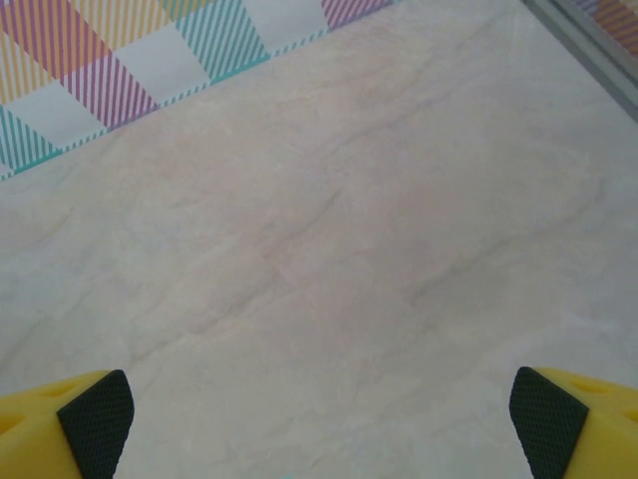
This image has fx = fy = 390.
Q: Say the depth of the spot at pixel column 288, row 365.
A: 0.304 m
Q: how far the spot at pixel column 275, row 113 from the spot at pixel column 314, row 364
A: 0.290 m
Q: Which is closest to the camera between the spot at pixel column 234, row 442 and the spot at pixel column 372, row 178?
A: the spot at pixel column 234, row 442
